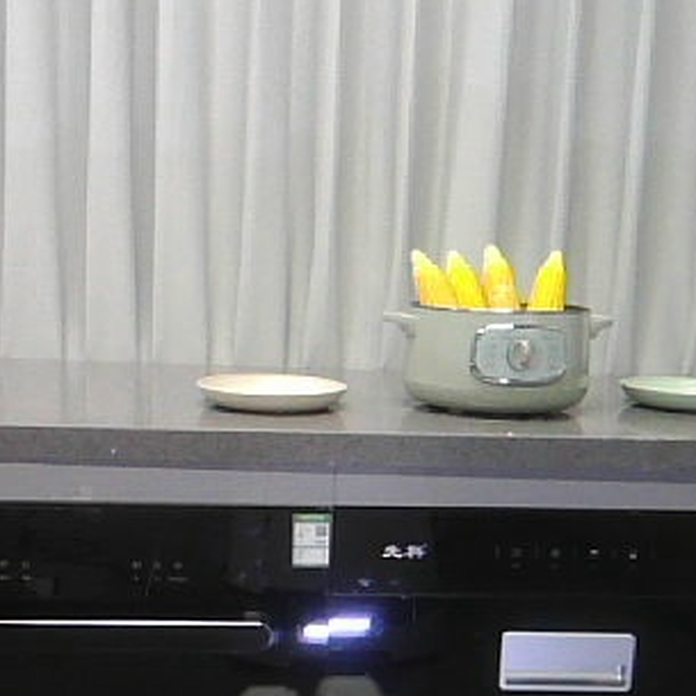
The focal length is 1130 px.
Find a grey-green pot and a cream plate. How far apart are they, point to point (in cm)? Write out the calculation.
Grey-green pot: pixel (498, 359), depth ≈ 137.7 cm
Cream plate: pixel (270, 393), depth ≈ 139.1 cm
Difference in the image plane ≈ 28.2 cm
Depth difference = 139.1 - 137.7 = 1.4 cm
Distance = √(difference in the image plane² + depth difference²) = √(28.2² + 1.4²) = 28.2 cm
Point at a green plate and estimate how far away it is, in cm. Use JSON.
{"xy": [692, 393], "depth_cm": 149.7}
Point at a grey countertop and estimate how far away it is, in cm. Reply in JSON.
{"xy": [329, 423], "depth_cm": 129.5}
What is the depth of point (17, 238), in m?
1.831
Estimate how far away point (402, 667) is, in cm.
130.5
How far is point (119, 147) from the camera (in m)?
1.823
